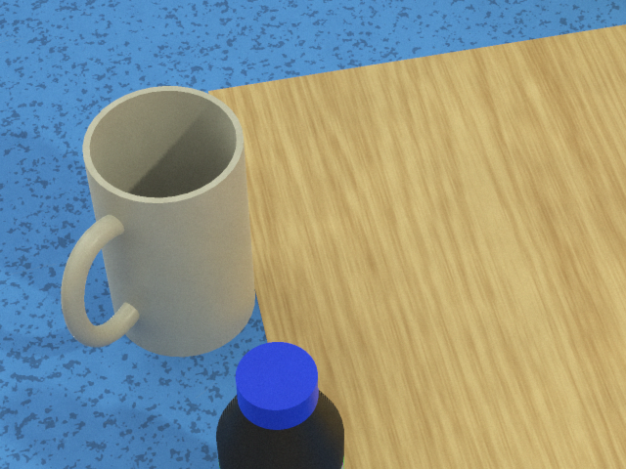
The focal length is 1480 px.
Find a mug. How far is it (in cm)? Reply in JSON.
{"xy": [165, 241], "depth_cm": 63.4}
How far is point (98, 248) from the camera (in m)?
0.624
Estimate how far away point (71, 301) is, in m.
0.630
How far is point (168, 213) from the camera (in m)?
0.620
